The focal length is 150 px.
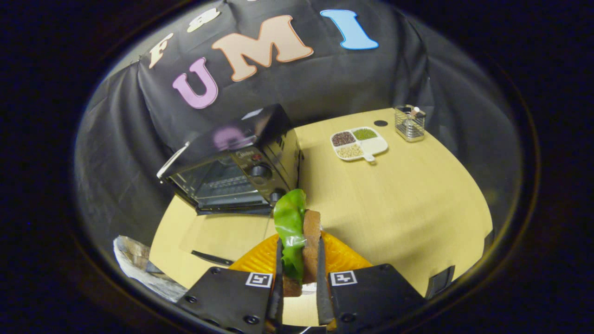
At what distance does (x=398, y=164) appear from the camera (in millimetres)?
312

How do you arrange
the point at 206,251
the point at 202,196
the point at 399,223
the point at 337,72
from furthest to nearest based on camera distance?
the point at 337,72 > the point at 202,196 > the point at 206,251 > the point at 399,223

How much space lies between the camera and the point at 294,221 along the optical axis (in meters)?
0.124

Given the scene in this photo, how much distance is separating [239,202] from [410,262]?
1.315ft

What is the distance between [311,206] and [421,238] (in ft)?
0.803

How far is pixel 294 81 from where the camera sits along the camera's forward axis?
0.510m

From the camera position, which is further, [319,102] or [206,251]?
[319,102]

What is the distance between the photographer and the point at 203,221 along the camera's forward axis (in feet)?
1.231

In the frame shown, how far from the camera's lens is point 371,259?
0.202 meters

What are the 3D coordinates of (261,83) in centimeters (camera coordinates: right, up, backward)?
(-16.1, 43.2, -51.9)

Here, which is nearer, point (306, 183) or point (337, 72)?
point (306, 183)

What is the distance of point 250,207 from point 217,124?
61.8 centimetres

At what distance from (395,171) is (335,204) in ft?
0.547

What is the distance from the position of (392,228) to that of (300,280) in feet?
0.717

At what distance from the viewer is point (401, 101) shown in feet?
1.663

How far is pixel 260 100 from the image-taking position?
58.7 cm

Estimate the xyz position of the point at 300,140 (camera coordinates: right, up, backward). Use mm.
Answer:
(-2, 135, -535)

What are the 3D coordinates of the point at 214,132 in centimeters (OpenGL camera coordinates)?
(-23.5, 12.7, -35.4)

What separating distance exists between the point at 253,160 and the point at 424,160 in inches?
15.35

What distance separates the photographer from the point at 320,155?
1.430ft

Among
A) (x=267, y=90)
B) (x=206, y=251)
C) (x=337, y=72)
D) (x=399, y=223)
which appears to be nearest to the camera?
(x=399, y=223)

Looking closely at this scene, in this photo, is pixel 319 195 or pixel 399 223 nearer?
pixel 399 223

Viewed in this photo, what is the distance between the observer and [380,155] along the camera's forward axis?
0.354 metres
